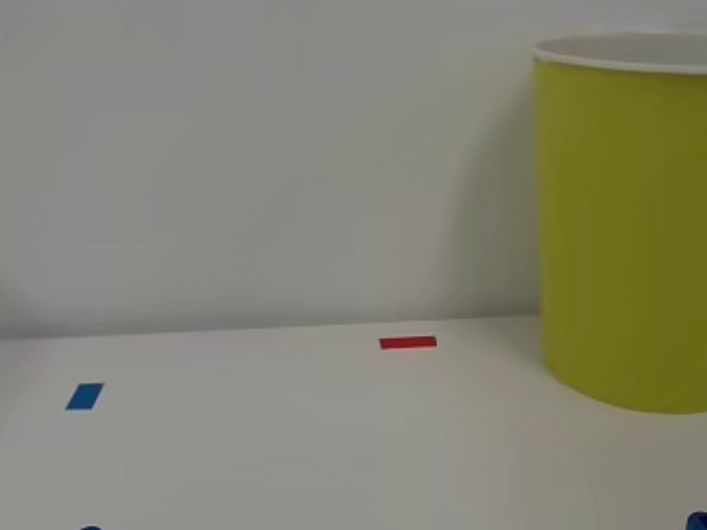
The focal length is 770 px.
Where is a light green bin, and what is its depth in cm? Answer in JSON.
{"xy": [688, 223], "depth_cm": 45.0}
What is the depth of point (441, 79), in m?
0.59
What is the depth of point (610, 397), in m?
0.54
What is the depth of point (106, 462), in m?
0.49
